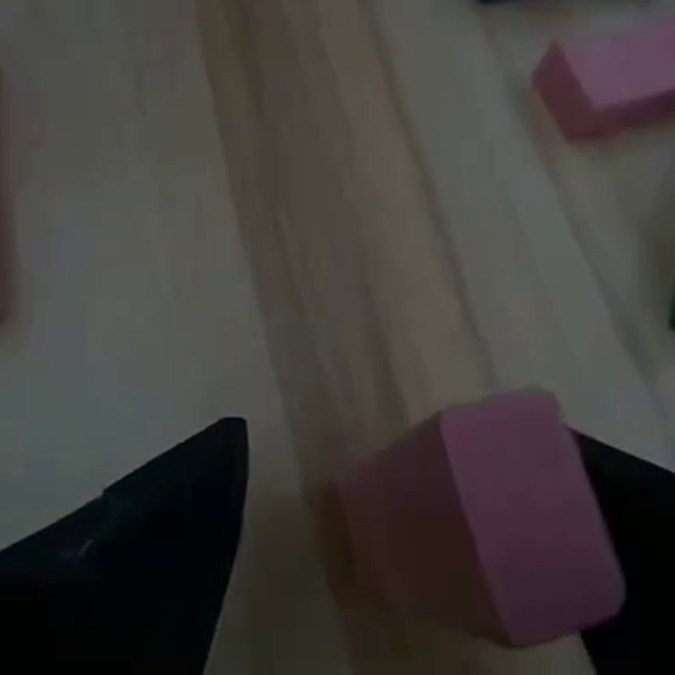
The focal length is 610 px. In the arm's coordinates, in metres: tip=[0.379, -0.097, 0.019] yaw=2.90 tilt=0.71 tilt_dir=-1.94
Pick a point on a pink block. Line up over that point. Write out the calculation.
Pink block: pixel (477, 516)
Spot straight below the gripper: (365, 466)
Gap right in the picture ~ -0.001 m
Gap up in the picture ~ -0.016 m
Picture right, in the arm's axes = (cos(yaw), sin(yaw)) = (cos(2.90), sin(2.90)) = (-0.971, 0.239)
Picture up, in the arm's axes = (-sin(yaw), cos(yaw)) = (-0.239, -0.971)
Move = gap right * picture right + gap up * picture up = -0.001 * (-0.971, 0.239) + (-0.016) * (-0.239, -0.971) = (0.005, 0.015) m
Target = tip + move = (0.379, -0.097) + (0.005, 0.015) = (0.384, -0.082) m
Distance to move = sqrt(0.005**2 + 0.015**2) = 0.016 m
Lined up before moving (within 0.02 m)? 0.016 < 0.02, so yes
